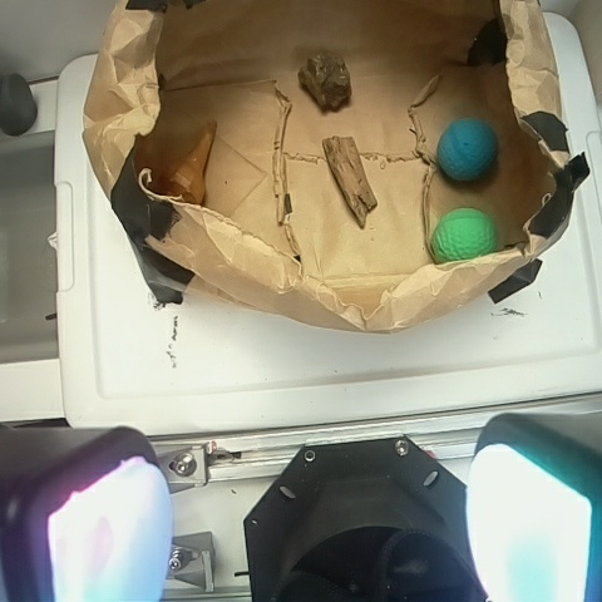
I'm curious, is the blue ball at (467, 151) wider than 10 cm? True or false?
false
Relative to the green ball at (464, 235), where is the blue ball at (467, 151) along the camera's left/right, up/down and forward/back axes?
right 1.0 cm, then up 5.9 cm, then forward 1.8 cm
